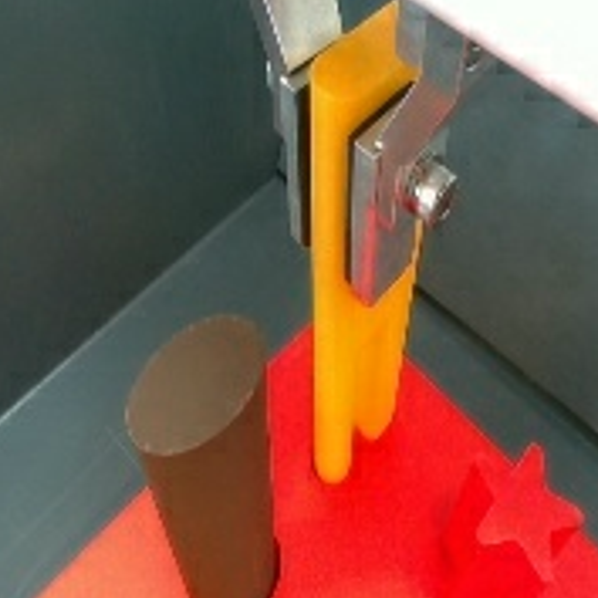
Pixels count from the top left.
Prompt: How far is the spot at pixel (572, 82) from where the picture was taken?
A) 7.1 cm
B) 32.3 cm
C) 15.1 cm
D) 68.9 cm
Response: A

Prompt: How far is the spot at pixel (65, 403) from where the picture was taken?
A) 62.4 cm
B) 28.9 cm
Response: B

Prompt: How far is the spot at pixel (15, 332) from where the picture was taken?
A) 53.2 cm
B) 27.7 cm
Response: B

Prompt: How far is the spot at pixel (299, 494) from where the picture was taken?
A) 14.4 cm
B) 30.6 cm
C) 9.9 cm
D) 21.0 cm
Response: D

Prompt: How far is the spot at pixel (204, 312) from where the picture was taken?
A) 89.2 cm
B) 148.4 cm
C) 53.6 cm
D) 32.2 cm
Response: D

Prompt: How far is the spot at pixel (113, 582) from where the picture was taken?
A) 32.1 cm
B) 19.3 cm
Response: B

